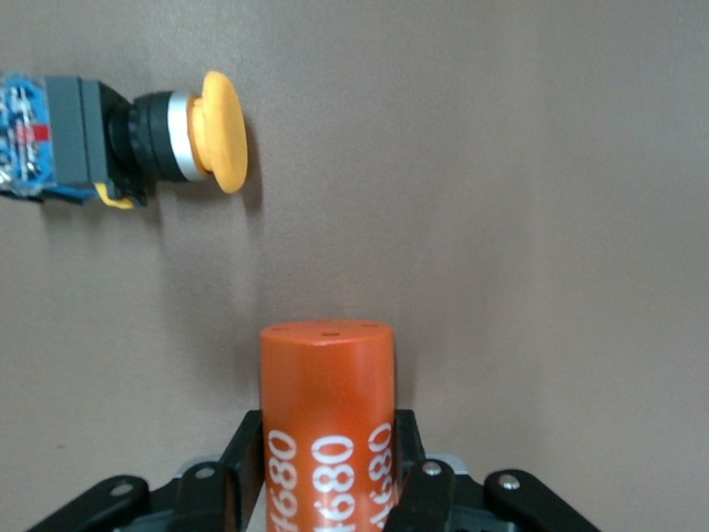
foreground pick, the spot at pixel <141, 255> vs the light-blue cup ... Not in the image.
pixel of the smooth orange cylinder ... <328, 417>
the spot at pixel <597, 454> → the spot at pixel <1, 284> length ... 245 millimetres.
